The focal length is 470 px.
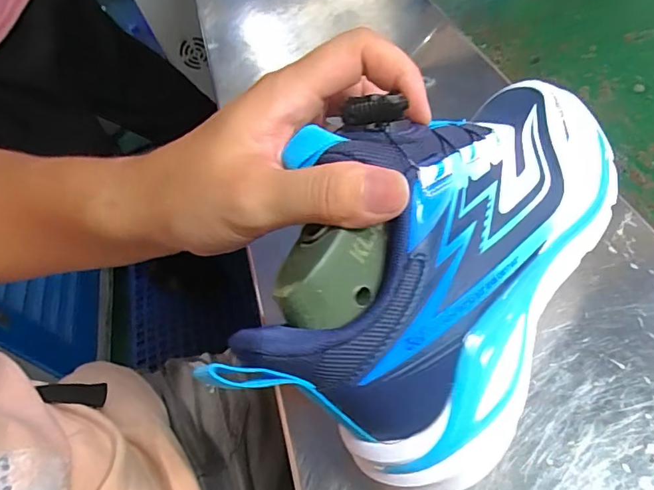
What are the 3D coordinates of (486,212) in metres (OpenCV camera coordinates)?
(0.067, -0.014, 0.195)

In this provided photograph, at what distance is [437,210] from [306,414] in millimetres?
325

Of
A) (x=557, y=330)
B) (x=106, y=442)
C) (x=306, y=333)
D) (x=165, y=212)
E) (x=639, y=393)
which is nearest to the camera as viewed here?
(x=306, y=333)

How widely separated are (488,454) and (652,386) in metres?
0.101

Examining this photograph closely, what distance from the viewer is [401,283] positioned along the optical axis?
0.170m

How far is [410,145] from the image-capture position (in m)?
0.181

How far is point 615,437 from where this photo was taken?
20.6cm

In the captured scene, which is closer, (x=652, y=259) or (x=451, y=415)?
(x=451, y=415)

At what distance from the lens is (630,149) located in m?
0.334

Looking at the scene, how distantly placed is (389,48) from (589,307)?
0.171m

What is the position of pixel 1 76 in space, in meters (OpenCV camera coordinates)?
(-0.457, -0.237, 0.707)

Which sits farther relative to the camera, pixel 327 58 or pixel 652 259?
pixel 652 259

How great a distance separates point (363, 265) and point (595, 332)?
0.482 ft

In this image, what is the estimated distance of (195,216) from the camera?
0.590 feet

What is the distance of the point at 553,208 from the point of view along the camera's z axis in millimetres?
208

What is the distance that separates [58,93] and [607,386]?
806mm

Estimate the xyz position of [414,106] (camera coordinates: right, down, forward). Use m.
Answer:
(0.037, -0.057, 0.195)

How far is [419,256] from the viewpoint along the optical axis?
0.563ft

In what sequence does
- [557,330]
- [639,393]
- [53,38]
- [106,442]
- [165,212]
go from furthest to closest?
1. [53,38]
2. [106,442]
3. [557,330]
4. [639,393]
5. [165,212]

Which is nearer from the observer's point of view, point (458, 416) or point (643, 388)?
point (458, 416)

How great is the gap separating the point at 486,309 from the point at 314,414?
306 mm

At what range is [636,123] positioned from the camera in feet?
1.152

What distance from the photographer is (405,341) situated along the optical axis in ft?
0.544
